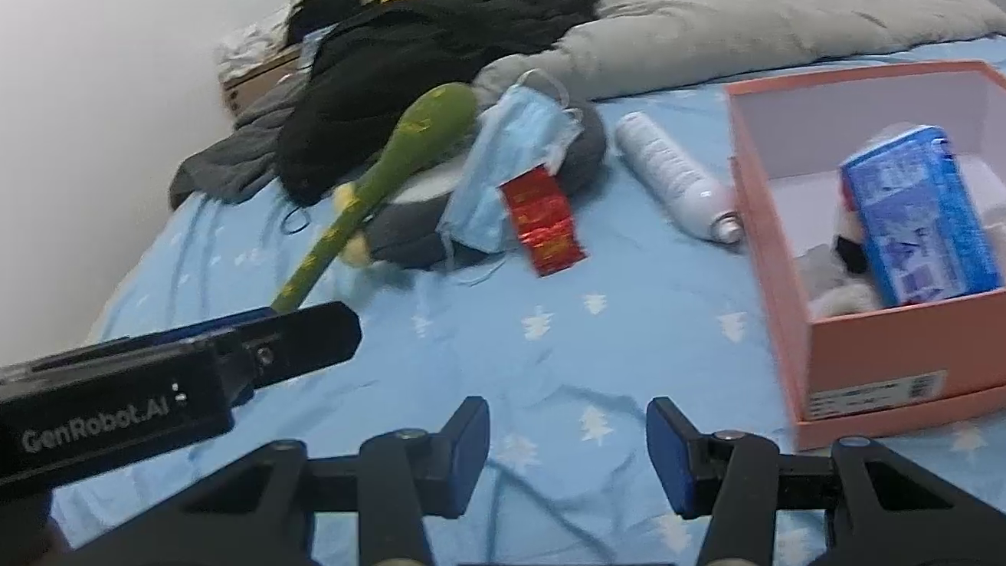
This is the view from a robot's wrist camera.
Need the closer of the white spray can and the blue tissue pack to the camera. The blue tissue pack
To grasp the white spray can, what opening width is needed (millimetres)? Roughly 53 mm
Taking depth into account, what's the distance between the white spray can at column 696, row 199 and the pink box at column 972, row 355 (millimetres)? Roughly 301 mm
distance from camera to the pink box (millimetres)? Roughly 279 mm
